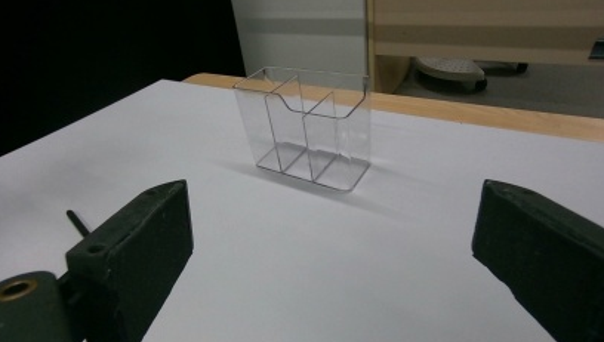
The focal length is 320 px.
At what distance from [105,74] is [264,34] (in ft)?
2.655

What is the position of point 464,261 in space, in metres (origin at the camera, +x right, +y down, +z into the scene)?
(0.125, 0.070, 0.246)

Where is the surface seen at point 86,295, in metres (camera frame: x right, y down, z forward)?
(-0.041, 0.024, 0.061)

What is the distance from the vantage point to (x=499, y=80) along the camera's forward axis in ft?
5.926

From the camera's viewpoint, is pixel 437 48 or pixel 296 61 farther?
pixel 296 61

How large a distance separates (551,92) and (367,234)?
6.145ft

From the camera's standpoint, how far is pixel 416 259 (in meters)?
0.253

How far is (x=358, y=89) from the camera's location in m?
0.314

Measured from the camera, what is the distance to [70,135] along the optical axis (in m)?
0.533

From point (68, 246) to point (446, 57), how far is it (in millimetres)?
1462

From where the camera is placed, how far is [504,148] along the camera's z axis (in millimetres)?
351

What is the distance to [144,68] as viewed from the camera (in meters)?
1.463

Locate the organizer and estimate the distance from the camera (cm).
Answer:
[308,129], 30.2 cm

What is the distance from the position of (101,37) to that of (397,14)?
4.004ft

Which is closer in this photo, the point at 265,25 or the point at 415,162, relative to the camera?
the point at 415,162

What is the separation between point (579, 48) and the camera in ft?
3.683

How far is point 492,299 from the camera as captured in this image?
0.219 metres

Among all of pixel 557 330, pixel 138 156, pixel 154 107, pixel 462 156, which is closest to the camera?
pixel 557 330
